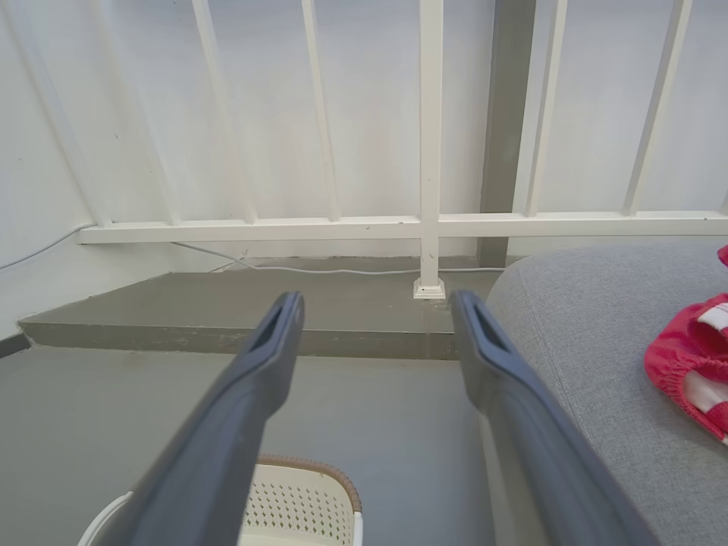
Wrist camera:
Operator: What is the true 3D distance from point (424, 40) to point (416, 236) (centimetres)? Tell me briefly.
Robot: The distance is about 35.1 centimeters.
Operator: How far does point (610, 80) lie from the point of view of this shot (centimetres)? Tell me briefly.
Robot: Close to 78.2 centimeters.
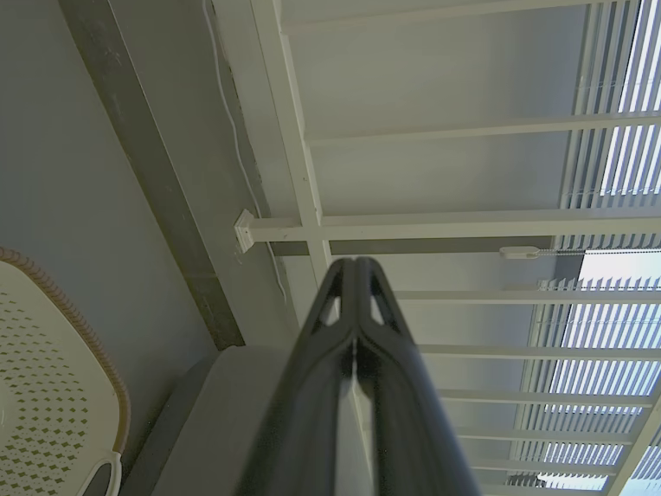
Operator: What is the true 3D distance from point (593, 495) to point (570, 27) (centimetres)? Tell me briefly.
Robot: The distance is about 157.6 centimeters.
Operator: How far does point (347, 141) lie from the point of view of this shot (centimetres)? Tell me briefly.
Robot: Close to 76.4 centimeters.
